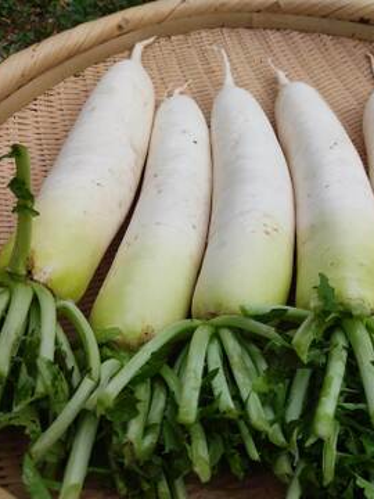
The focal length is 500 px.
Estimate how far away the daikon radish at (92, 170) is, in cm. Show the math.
Opposite edges: (154, 38), (34, 279)
Real span: about 27.8 cm
Apparent span = sqrt((154 - 34)^2 + (279 - 38)^2) = 269 px
Distance = focal length * real span / apparent span = 500 * 27.8 / 269 = 51.7 cm
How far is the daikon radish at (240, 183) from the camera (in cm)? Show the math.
Opposite edges: (223, 48), (196, 317)
Real span: about 26.0 cm
Apparent span = sqrt((223 - 196)^2 + (317 - 48)^2) = 270 px
Distance = focal length * real span / apparent span = 500 * 26.0 / 270 = 48.1 cm
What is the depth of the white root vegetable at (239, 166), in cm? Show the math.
Opposite edges: (222, 47), (196, 316)
Real span: about 26.0 cm
Apparent span = sqrt((222 - 196)^2 + (316 - 47)^2) = 270 px
Distance = focal length * real span / apparent span = 500 * 26.0 / 270 = 48.1 cm
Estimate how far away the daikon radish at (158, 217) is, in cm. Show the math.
Opposite edges: (199, 107), (122, 343)
Real span: about 21.6 cm
Apparent span = sqrt((199 - 122)^2 + (343 - 107)^2) = 248 px
Distance = focal length * real span / apparent span = 500 * 21.6 / 248 = 43.5 cm
